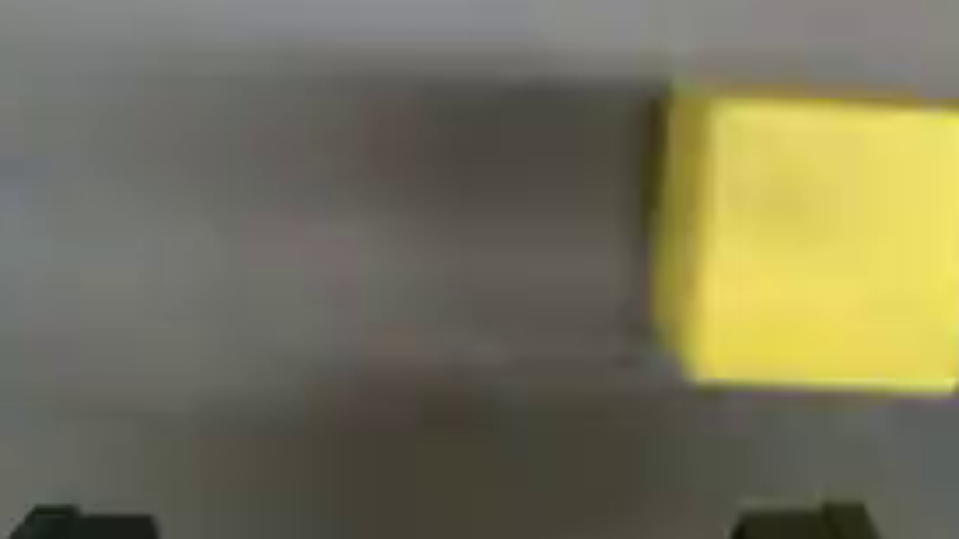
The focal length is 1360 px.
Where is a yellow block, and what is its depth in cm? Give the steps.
Pixel: (817, 239)
Opposite edges: (805, 389), (828, 96)
Size in pixels = sqrt((828 - 805)^2 + (389 - 96)^2) = 294 px
Physical size ≈ 5.0 cm
Distance from the camera = focal length * physical size / size in pixels = 1360 * 5.0 / 294 = 23.1 cm
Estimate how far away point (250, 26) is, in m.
0.266
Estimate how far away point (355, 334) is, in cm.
27.3
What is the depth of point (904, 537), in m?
0.286
